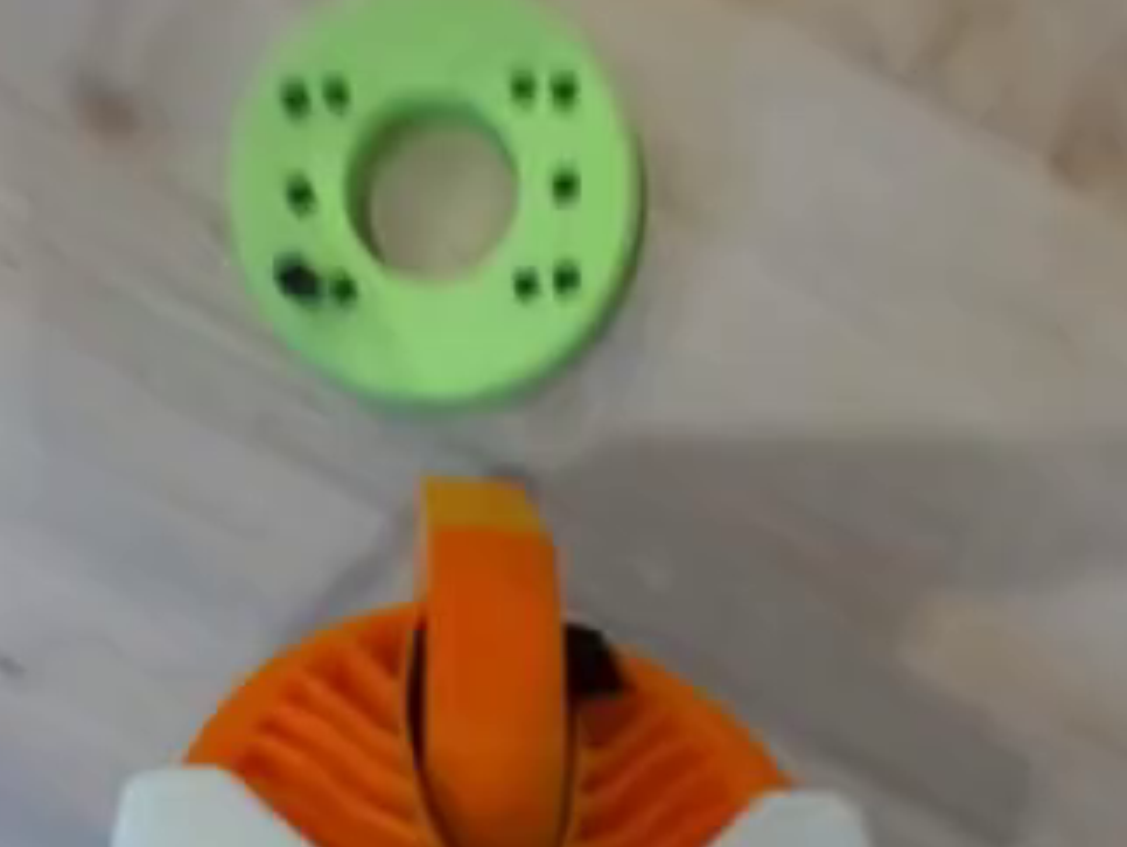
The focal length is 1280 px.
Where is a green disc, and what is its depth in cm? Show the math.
Location: (418, 54)
Endpoints: (232, 199), (642, 199)
Apparent size = 642 − 232 = 410 px
True size ≈ 8.8 cm
Distance from the camera = focal length × true size ÷ apparent size = 1280 × 8.8 ÷ 410 = 27.5 cm
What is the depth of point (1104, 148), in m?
0.284
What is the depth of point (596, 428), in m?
0.297
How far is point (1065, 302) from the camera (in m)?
0.288
